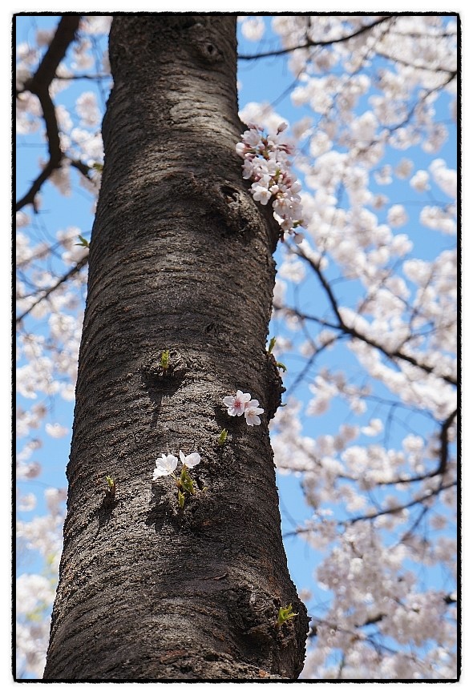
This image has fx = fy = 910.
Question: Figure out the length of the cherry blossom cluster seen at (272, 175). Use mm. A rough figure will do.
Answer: It's about 142 millimetres long.

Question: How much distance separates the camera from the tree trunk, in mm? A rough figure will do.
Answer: Estimated at 788 millimetres.

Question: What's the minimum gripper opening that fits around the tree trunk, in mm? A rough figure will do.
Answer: roughly 179 millimetres

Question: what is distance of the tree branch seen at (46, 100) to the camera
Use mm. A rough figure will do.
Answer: Its depth is about 1710 millimetres.

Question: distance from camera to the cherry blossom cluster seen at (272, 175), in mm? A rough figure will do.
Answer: The cherry blossom cluster seen at (272, 175) sits about 999 millimetres away.

